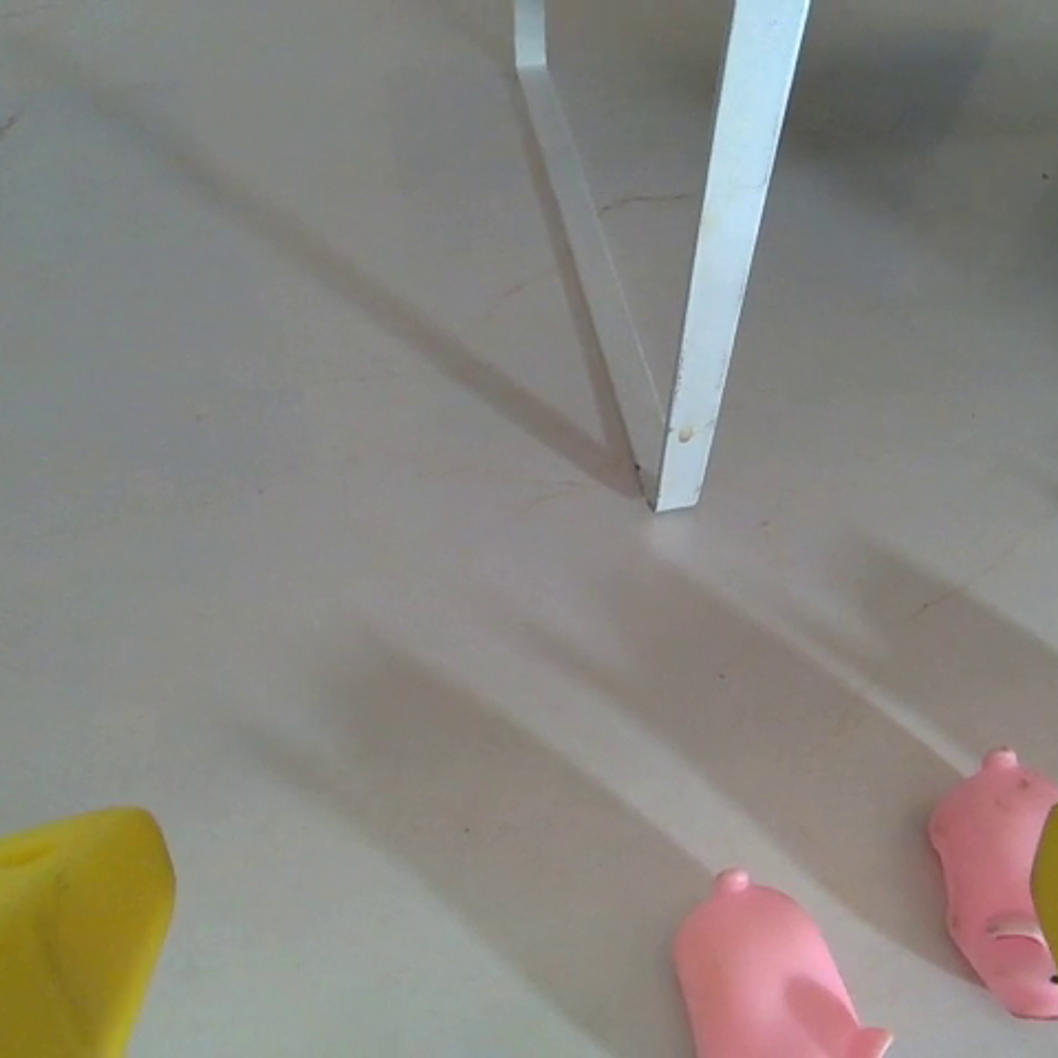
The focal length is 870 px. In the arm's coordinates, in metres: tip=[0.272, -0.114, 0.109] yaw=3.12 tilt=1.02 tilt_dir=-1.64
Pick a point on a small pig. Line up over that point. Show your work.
Small pig: at (988, 825)
Where the gripper would land: (564, 957)
Error right in the picture ≈ 0.083 m
Error up in the picture ≈ 0.022 m
Picture right, in the arm's axes = (cos(yaw), sin(yaw)) = (cos(3.12), sin(3.12)) = (-1.000, 0.022)
Picture up, in the arm's axes = (-sin(yaw), cos(yaw)) = (-0.022, -1.000)
Move = error right × picture right + error up × picture up = 0.083 × (-1.000, 0.022) + 0.022 × (-0.022, -1.000) = (-0.083, -0.020) m
Goal = tip + move = (0.272, -0.114) + (-0.083, -0.020) = (0.189, -0.134) m
Length of the move = √((-0.083)² + (-0.020)²) = 0.085 m
Lined up to begin with (within 0.02 m)? 0.085 ≥ 0.02, so no
